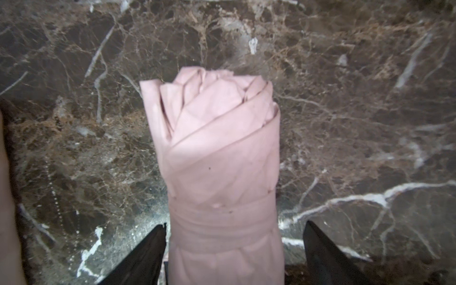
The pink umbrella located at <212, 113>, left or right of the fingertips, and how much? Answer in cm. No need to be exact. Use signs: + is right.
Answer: -1
